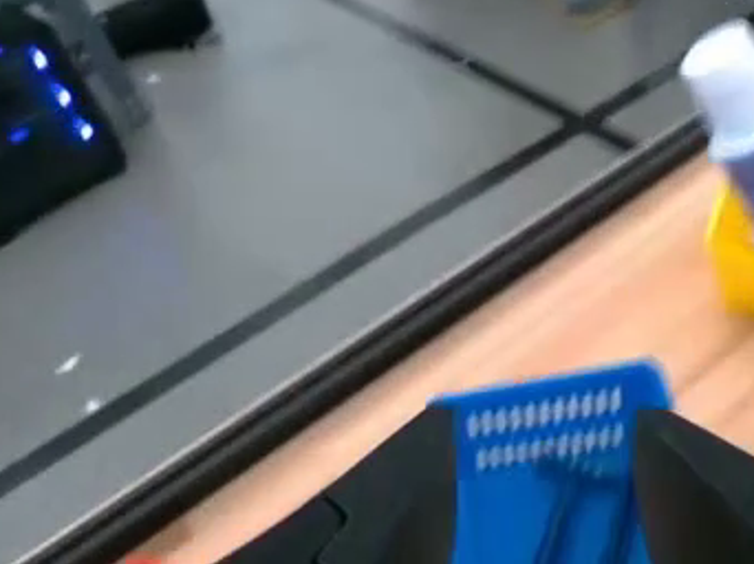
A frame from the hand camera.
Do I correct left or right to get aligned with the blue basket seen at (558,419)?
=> right
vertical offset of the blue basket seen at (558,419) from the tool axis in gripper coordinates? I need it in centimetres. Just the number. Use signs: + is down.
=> 11.0
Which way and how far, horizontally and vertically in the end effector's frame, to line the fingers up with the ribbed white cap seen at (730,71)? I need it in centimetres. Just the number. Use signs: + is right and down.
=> [4.2, -5.3]
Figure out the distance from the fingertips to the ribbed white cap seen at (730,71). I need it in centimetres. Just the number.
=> 9.4
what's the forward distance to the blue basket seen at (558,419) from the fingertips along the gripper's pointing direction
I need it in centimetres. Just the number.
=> 21.7
